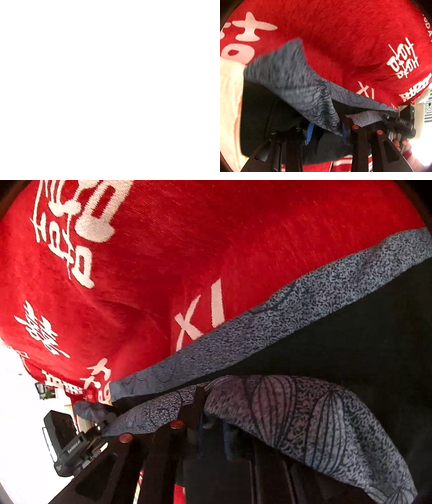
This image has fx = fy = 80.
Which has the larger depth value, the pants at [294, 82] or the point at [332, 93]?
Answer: The point at [332, 93]
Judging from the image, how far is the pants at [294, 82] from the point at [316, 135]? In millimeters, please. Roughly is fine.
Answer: 108 mm
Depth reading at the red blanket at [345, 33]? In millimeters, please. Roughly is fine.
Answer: 137 mm
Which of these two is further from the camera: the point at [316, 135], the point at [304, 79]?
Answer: The point at [316, 135]
